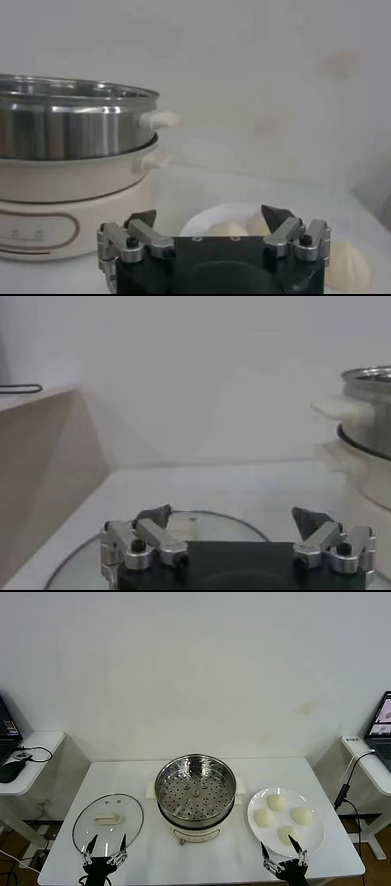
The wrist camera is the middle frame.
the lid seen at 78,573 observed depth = 428 mm
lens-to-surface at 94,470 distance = 775 mm
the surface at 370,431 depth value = 313 mm
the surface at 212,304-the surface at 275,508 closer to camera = The surface at 275,508
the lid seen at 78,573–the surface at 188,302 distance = 518 mm
